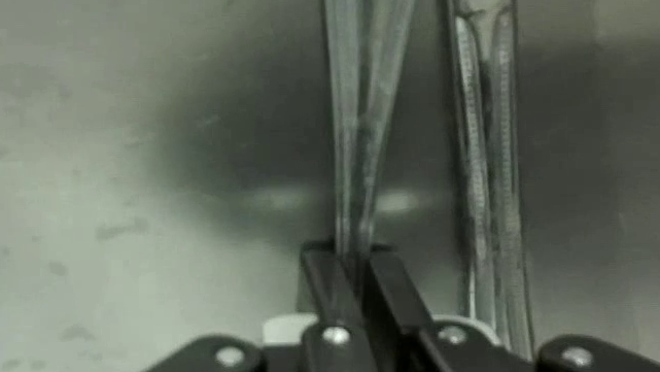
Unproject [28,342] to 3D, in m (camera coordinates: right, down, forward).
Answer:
(-0.074, 0.038, 0.176)

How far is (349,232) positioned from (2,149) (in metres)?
0.079

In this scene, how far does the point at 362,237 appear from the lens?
0.171 m

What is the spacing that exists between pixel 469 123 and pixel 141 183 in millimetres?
72

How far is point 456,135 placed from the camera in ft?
0.559

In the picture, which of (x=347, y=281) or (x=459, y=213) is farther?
(x=459, y=213)

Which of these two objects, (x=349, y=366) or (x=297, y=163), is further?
(x=297, y=163)

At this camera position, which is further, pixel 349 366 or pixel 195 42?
pixel 195 42

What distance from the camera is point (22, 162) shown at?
161 millimetres

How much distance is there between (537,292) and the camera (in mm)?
186

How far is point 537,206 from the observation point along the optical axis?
179 millimetres

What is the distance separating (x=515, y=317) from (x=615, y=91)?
0.055 meters

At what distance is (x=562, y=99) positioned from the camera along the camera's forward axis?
0.171m

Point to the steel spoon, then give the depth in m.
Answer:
(370, 23), 0.159 m

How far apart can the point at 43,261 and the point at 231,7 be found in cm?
7.3

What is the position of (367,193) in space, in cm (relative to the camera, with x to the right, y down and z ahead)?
(0.8, 0.2, 17.0)

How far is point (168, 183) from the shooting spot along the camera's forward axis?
167 mm

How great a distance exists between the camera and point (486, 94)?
0.167 metres
